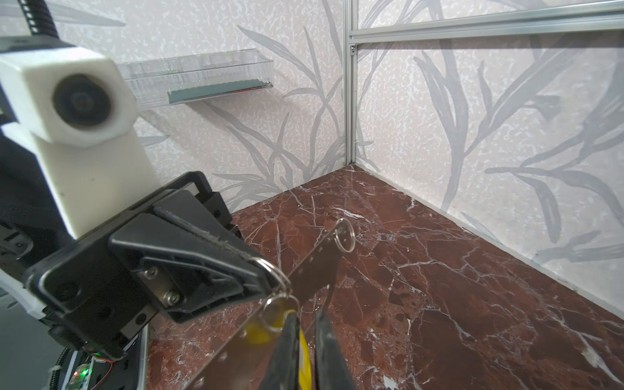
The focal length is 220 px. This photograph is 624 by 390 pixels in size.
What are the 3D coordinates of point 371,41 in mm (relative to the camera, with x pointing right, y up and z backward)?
(186, 401, -606)

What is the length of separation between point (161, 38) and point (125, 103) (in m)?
0.547

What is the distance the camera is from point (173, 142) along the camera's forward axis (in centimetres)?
60.3

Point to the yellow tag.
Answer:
(302, 353)

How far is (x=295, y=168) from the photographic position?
82.0 centimetres

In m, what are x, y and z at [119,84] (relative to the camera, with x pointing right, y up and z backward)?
(-0.087, 0.050, -0.103)

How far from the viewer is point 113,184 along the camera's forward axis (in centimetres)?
12.5

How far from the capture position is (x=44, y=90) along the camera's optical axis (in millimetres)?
82

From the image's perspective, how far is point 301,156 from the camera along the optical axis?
2.656ft

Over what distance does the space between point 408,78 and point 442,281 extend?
47.3 centimetres

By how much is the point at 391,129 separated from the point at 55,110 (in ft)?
2.380

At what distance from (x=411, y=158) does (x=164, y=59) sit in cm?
69.4

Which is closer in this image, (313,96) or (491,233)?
(491,233)

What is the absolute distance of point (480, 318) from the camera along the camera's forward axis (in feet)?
1.232

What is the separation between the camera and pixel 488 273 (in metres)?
0.436

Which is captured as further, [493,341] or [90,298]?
[493,341]

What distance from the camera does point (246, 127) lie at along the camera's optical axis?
2.221 feet

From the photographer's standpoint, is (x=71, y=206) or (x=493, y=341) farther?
(x=493, y=341)
